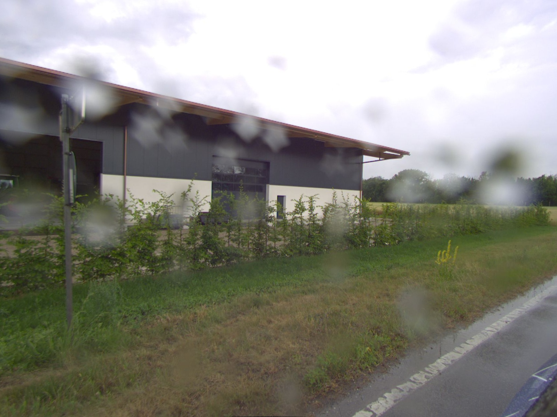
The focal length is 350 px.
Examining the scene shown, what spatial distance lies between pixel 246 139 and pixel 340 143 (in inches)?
403

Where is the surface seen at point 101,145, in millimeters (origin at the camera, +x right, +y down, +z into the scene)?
(-11048, -3781, 21168)

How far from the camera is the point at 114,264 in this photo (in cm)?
659

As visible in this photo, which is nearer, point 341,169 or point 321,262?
point 321,262

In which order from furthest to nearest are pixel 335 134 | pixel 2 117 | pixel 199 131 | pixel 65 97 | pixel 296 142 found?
pixel 296 142 → pixel 335 134 → pixel 199 131 → pixel 2 117 → pixel 65 97

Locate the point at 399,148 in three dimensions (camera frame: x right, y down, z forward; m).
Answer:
(12.29, -5.94, 35.66)

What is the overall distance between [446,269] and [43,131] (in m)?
21.1

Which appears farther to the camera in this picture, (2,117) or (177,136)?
(177,136)

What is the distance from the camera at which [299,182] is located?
3337 cm

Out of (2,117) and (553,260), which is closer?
(553,260)

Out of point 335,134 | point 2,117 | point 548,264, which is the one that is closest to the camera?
point 548,264

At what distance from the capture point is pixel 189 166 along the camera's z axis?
25413mm

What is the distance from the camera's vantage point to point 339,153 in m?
37.5

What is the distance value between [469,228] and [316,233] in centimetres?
1223

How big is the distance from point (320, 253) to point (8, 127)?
18.3m

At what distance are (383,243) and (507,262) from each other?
16.3 ft

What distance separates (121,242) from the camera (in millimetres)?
6700

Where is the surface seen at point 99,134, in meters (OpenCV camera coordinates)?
(-11.17, -4.44, 21.08)

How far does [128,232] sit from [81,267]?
1029mm

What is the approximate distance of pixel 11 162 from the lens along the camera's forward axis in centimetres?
3530

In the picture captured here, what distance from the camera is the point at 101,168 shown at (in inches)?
843

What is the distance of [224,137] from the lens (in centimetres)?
2732

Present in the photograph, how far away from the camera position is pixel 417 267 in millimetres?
9375
